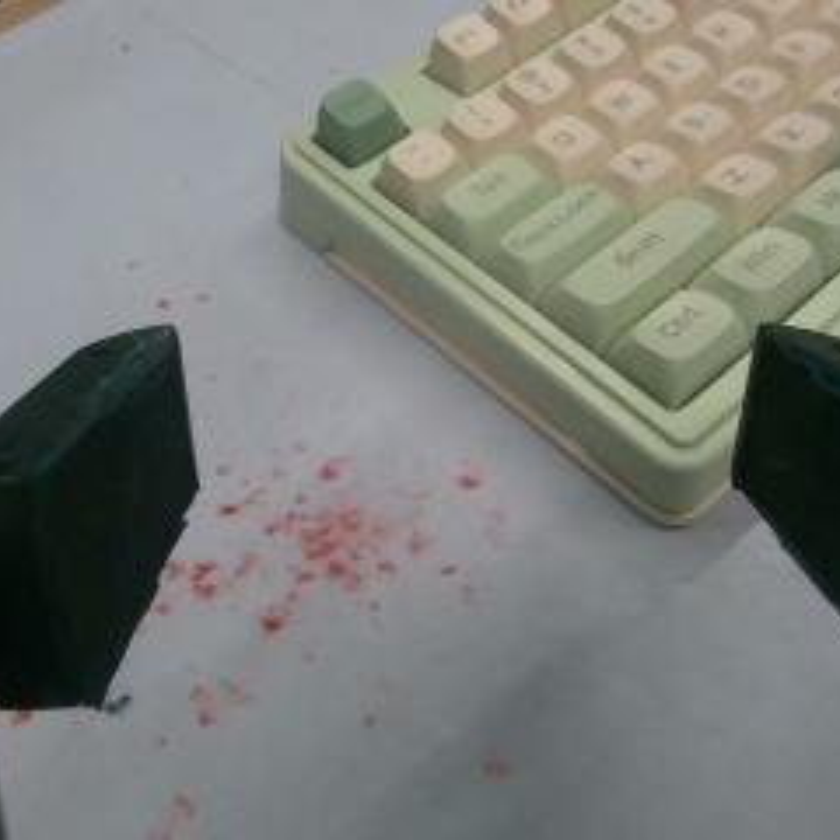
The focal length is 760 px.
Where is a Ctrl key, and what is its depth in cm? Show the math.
Position in the image: (680, 344)
Opposite edges: (638, 383), (727, 304)
Apparent size = sqrt((727 - 638)**2 + (383 - 304)**2) = 119 px
Actual size ~ 2.3 cm
Depth = focal length * actual size / apparent size = 760 * 2.3 / 119 = 14.7 cm
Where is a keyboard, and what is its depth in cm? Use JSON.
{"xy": [642, 176], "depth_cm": 16.7}
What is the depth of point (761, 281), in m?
0.146
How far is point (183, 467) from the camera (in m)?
0.102
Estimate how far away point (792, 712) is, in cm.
12.8
